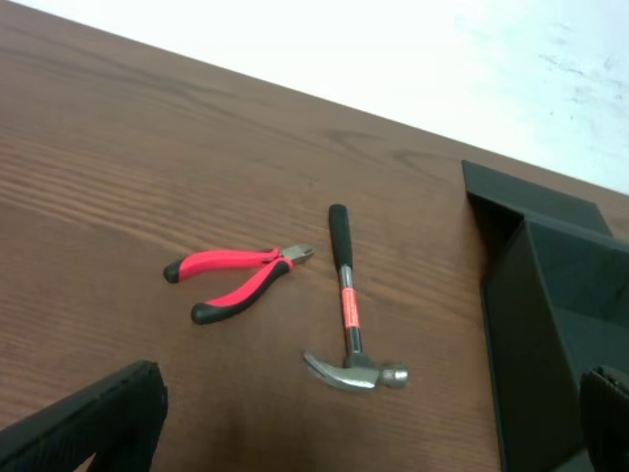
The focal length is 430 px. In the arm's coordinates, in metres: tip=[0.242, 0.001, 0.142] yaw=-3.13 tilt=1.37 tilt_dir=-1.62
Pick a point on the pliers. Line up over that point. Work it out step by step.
Pliers: at (279, 260)
Going straight down, the gripper lands: below the image
Gap right in the image ≈ -0.030 m
Gap up in the image ≈ 0.185 m
Image right, in the arm's axes = (cos(yaw), sin(yaw)) = (cos(-3.13), sin(-3.13)) = (-1.000, -0.012)
Image up, in the arm's axes = (-sin(yaw), cos(yaw)) = (0.012, -1.000)
Move = gap right · image right + gap up · image up = -0.030 · (-1.000, -0.012) + 0.185 · (0.012, -1.000) = (0.032, -0.185) m
New position = tip + move = (0.242, 0.001) + (0.032, -0.185) = (0.274, -0.184) m
Distance to move = √(0.032² + (-0.185)²) = 0.188 m
Lined up already (within 0.02 m)? 0.188 ≥ 0.02, so no
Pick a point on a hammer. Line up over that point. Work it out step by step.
Hammer: at (358, 378)
Going straight down, the gripper lands: below the image
Gap right in the image ≈ 0.035 m
Gap up in the image ≈ 0.100 m
Image right, in the arm's axes = (cos(yaw), sin(yaw)) = (cos(-3.13), sin(-3.13)) = (-1.000, -0.012)
Image up, in the arm's axes = (-sin(yaw), cos(yaw)) = (0.012, -1.000)
Move = gap right · image right + gap up · image up = 0.035 · (-1.000, -0.012) + 0.100 · (0.012, -1.000) = (-0.034, -0.100) m
New position = tip + move = (0.242, 0.001) + (-0.034, -0.100) = (0.208, -0.099) m
Distance to move = √((-0.034)² + (-0.100)²) = 0.106 m
Lined up already (within 0.02 m)? 0.106 ≥ 0.02, so no
